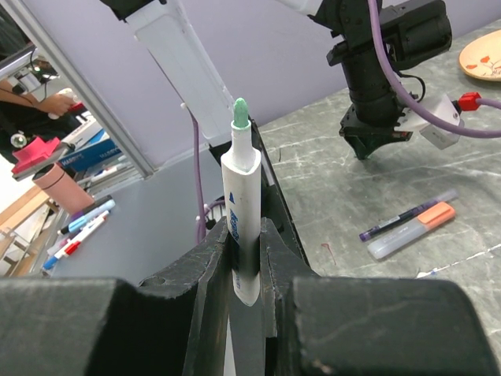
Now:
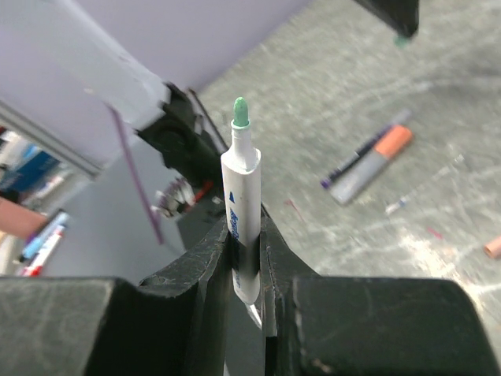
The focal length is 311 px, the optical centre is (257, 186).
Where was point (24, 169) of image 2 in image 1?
[87, 152]
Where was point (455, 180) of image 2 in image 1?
[489, 265]
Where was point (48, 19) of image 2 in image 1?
[176, 45]
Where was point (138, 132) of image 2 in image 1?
[210, 147]
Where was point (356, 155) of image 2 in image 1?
[398, 218]
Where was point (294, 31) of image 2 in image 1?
hidden
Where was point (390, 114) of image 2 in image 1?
[437, 190]
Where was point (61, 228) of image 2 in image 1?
[106, 213]
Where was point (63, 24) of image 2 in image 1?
[185, 51]
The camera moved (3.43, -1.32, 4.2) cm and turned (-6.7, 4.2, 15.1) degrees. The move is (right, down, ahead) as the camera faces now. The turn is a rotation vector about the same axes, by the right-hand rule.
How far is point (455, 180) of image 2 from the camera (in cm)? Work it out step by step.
Same point in image 1: (489, 265)
Lens distortion: small
Corrected for the turn = (489, 265) rotated by (6.7, -4.2, -15.1) degrees = (460, 169)
Disparity in y = 169 − 180 = -11 px
Pixels from centre = 169 − 186 = -17 px
Depth = (focal length × move down − pixels from centre × move ahead) / disparity = (311 × (-1.32) − (-17) × 4.2) / (-11) = (-410.52 − (-71.4)) / (-11) = -339.12 / (-11) = 30.8 cm
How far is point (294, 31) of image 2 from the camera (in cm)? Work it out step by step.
Same point in image 1: hidden, so can't triangulate
Depth ≈ 63.8 cm
